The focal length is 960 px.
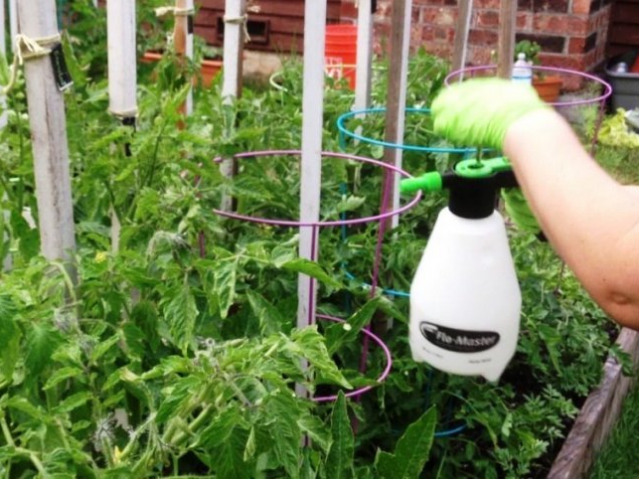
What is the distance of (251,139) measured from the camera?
212 centimetres

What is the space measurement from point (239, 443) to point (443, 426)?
3.53ft

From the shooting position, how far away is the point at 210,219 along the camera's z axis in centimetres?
175

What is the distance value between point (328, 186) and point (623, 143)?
11.5 ft

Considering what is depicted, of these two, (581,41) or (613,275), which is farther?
(581,41)

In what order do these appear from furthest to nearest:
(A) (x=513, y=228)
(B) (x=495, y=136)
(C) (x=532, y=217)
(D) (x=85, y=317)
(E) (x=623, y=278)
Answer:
1. (A) (x=513, y=228)
2. (C) (x=532, y=217)
3. (D) (x=85, y=317)
4. (B) (x=495, y=136)
5. (E) (x=623, y=278)

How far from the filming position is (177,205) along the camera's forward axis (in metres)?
1.70

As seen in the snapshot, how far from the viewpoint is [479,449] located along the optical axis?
89.9 inches

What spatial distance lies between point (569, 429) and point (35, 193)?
156 cm

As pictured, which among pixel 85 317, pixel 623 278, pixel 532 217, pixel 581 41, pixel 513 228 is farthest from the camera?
pixel 581 41

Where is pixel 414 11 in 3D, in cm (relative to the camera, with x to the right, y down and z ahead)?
(59, -142, 596)

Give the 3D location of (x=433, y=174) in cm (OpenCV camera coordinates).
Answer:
(19, -11, 160)

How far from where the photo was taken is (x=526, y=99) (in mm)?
1370

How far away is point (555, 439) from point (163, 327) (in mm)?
1308

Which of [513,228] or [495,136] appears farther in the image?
[513,228]

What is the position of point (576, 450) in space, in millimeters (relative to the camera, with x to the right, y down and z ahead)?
(654, 537, 2433)

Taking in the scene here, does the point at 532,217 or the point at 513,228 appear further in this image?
the point at 513,228

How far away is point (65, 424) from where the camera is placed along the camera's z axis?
1.45 metres

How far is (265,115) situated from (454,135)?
99 cm

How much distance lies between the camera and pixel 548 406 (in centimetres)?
246

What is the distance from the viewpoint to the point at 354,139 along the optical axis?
263 centimetres

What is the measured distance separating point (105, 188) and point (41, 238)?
0.19 meters

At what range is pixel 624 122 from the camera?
18.2ft
